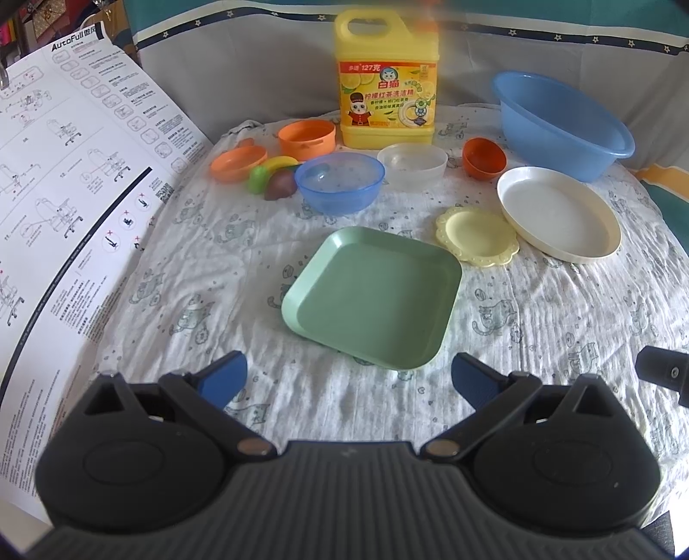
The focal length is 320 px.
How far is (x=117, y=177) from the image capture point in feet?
1.349

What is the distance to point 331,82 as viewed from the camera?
537 mm

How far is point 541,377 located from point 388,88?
41.0 centimetres

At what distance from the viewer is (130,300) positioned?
32.1 cm

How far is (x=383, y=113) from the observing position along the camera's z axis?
1.419 ft

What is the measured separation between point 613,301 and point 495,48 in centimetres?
50.3

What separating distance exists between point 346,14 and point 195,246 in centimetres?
38.0

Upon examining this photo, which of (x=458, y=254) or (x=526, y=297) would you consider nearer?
(x=526, y=297)

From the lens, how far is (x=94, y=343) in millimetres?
310

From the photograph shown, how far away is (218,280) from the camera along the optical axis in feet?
1.068

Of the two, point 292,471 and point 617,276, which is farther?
point 617,276

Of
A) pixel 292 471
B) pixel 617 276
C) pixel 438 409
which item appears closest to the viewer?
pixel 292 471

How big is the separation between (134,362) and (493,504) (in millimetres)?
333

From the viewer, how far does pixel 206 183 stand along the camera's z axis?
0.458 m

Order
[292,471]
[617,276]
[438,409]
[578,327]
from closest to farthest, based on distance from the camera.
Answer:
[292,471], [438,409], [578,327], [617,276]

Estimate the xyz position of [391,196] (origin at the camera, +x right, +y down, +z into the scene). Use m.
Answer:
(0.055, -0.101, 0.394)

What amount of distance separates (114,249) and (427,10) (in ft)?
1.854

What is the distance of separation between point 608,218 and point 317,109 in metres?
0.558

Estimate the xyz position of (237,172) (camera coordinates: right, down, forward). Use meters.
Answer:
(-0.162, -0.151, 0.433)

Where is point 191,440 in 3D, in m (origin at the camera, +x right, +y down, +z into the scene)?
(-0.034, 0.036, 0.057)

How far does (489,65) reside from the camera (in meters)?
0.482

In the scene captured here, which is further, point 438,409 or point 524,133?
point 524,133

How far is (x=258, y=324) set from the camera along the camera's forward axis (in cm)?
28.4
